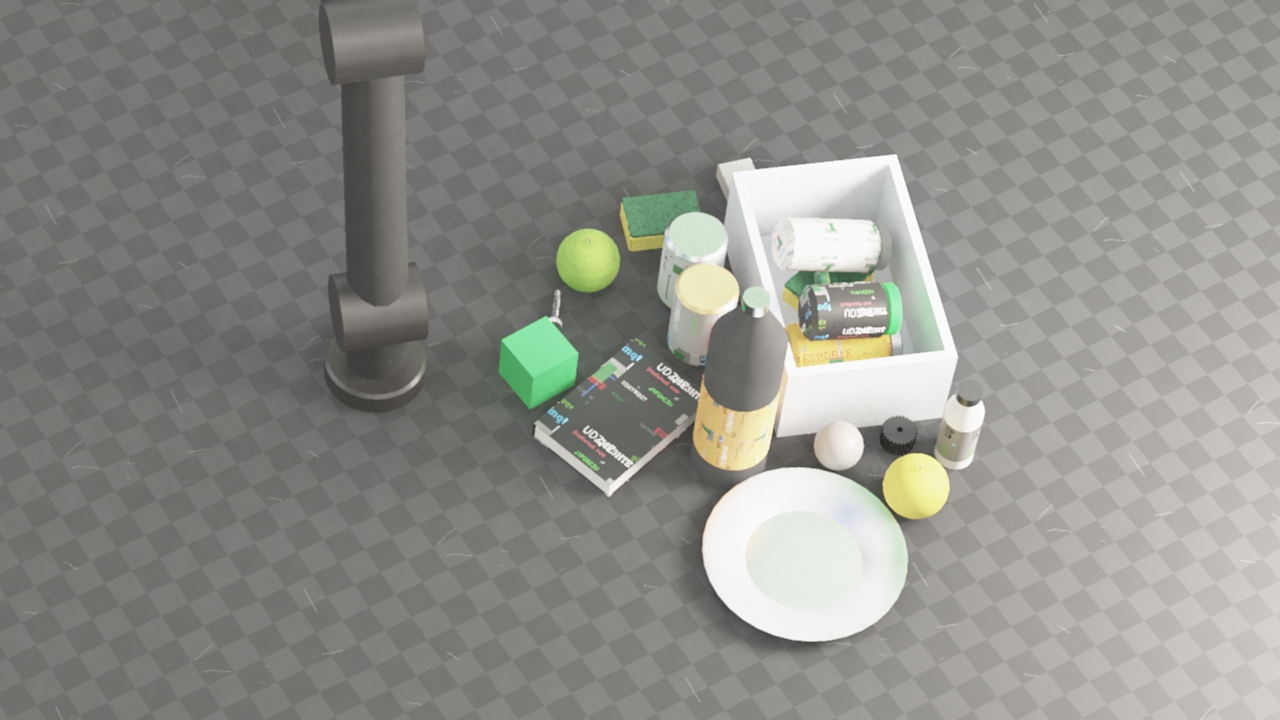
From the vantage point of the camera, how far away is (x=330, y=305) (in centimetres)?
453.2

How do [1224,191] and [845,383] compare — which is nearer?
[845,383]

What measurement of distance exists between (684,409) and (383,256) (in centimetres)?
41.6

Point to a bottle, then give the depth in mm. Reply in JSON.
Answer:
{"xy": [739, 392], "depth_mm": 4405}

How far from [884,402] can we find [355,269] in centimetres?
64.0

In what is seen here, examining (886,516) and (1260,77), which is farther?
(1260,77)

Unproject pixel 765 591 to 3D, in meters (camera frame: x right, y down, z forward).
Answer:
(0.142, 0.262, 4.477)

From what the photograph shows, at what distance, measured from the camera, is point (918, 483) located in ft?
14.784

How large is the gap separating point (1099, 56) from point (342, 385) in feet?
3.608

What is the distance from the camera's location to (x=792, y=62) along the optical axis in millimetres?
4946

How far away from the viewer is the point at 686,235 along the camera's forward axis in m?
4.631

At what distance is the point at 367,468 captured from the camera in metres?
4.534

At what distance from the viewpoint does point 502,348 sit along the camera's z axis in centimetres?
458.8

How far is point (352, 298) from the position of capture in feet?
14.631

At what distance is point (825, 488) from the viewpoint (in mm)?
4555

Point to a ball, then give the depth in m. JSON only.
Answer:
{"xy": [838, 445], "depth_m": 4.546}

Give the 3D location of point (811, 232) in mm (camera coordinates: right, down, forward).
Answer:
(201, -149, 4644)

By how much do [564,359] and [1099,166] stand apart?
2.513ft
